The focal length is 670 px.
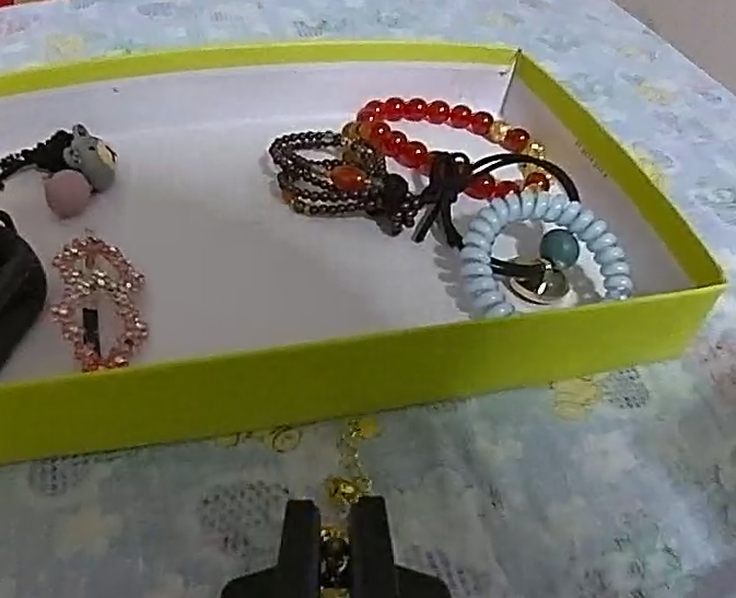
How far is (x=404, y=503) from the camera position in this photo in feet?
0.499

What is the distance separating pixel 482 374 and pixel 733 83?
1.221 metres

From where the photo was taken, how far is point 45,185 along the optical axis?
20.2 cm

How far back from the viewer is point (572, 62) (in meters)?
0.354

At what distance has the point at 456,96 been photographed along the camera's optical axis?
0.909 feet

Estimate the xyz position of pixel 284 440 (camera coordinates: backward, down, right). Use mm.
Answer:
(-160, 34, -20)

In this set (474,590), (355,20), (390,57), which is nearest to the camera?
(474,590)

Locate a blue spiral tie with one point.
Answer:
[545, 255]

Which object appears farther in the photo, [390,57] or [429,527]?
[390,57]

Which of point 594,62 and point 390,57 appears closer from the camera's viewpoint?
point 390,57

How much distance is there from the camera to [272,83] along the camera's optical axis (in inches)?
9.98

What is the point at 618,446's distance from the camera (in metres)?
0.170

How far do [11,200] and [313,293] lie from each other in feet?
0.375

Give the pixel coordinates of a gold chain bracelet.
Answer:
(342, 495)

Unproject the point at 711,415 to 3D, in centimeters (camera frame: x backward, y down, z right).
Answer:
(-18.3, 3.4, 10.4)

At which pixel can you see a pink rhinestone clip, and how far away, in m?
(102, 304), 0.181 m

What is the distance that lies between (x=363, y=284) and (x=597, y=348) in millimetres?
71

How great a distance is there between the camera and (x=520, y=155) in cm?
24.1

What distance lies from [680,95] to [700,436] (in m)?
0.248

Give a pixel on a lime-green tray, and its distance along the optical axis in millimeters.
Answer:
(222, 388), 143 millimeters

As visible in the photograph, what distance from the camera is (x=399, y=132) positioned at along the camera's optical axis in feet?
0.816
